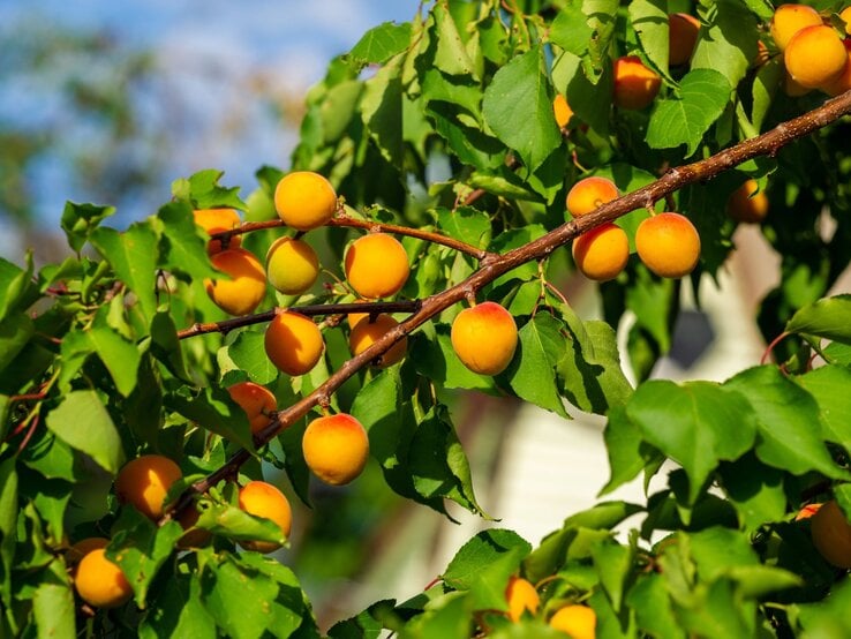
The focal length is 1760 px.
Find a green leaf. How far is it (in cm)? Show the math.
Location: (693, 425)
Edge pixels: (630, 399), (750, 446)
Apparent span = √((750 − 630)² + (446 − 399)²) = 129 px
Actual span ≈ 6.6 cm
Distance = focal length × actual span ÷ apparent span = 1760 × 6.6 ÷ 129 = 90.0 cm
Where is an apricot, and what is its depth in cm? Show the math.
Location: (484, 338)
Edge pixels: (480, 303), (489, 374)
Apparent span = √((489 − 480)² + (374 − 303)²) = 72 px
Actual span ≈ 4.1 cm
Distance = focal length × actual span ÷ apparent span = 1760 × 4.1 ÷ 72 = 100.2 cm
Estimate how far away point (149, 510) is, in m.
0.97
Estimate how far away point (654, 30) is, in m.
1.15
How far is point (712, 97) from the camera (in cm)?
110.9
